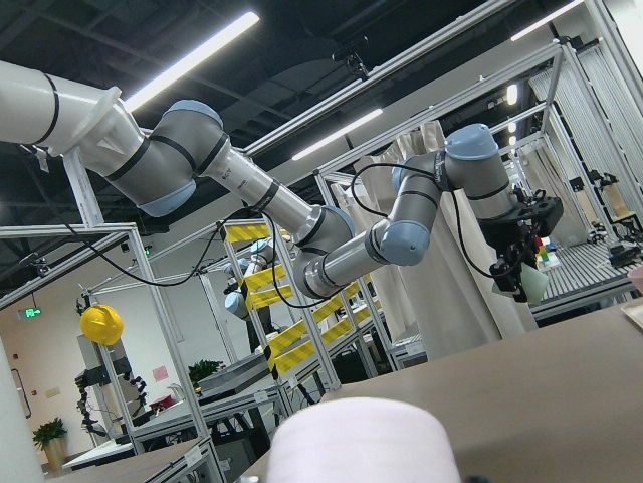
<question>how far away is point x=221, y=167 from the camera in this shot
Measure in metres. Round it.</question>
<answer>around 1.01 m</answer>
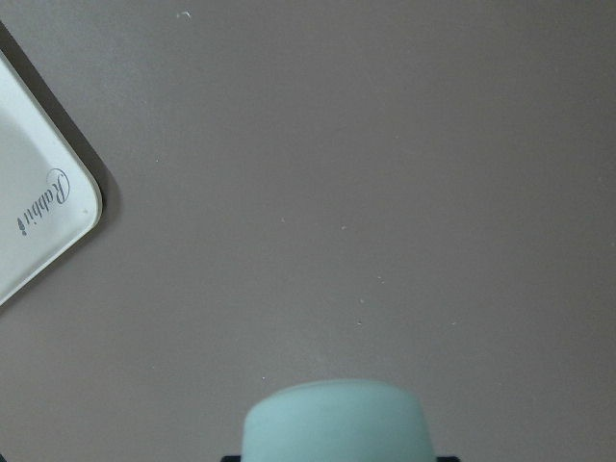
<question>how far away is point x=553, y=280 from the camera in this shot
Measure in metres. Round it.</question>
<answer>around 0.30 m</answer>
